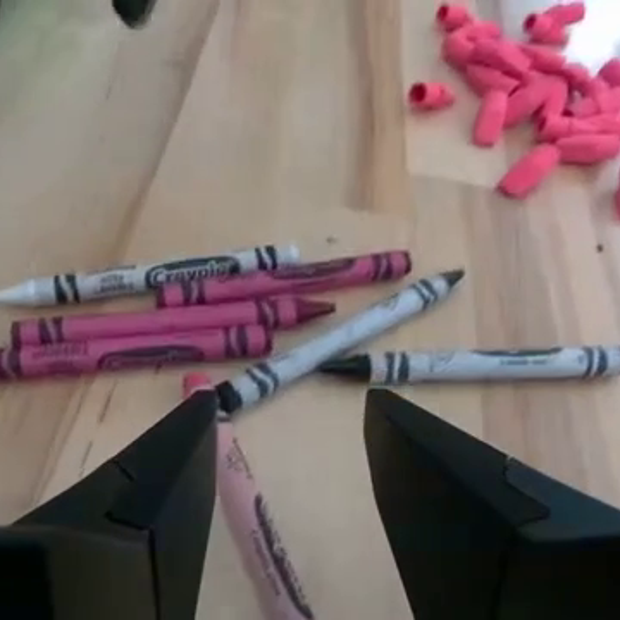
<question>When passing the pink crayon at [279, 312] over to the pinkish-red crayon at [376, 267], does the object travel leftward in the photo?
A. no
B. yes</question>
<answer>A. no</answer>
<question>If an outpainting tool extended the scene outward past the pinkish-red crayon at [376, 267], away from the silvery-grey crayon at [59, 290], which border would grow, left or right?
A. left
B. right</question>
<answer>B. right</answer>
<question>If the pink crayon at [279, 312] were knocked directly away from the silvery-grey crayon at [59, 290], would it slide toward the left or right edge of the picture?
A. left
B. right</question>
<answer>B. right</answer>
